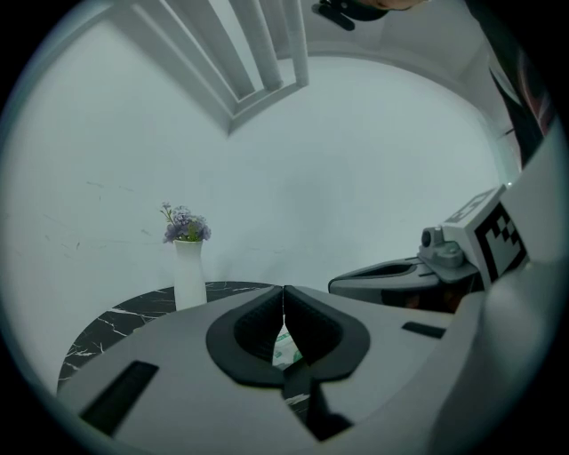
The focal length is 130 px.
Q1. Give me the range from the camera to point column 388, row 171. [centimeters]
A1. 55.7 cm

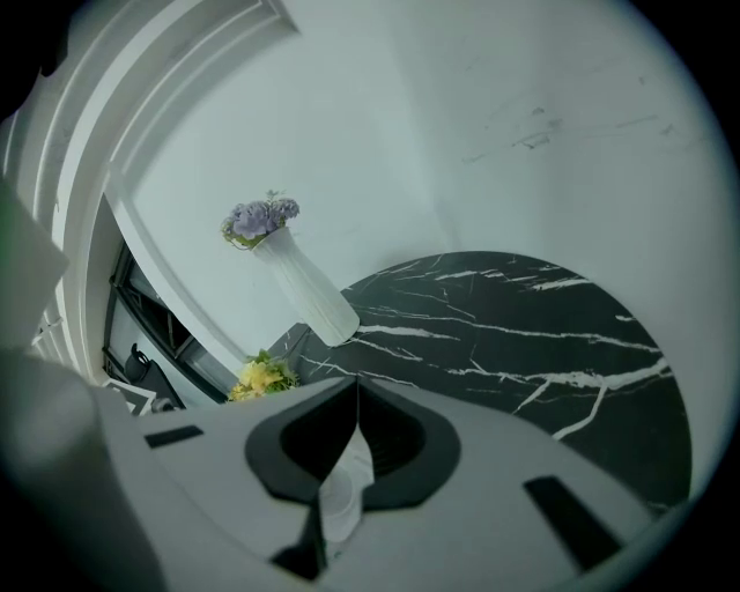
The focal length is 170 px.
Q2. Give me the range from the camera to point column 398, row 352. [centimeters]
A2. 24.6 cm

